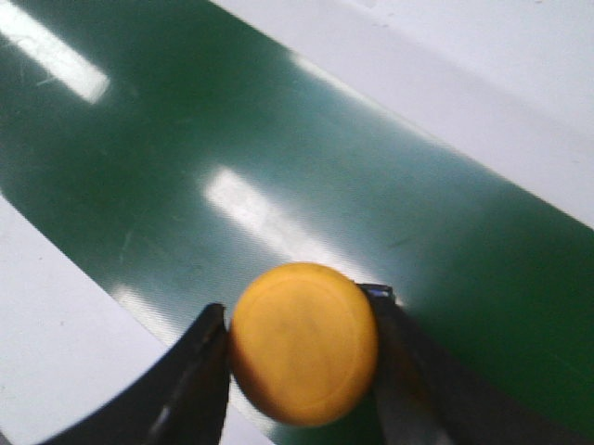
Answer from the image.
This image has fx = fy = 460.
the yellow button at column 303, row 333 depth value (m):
0.10
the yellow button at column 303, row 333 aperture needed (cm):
3
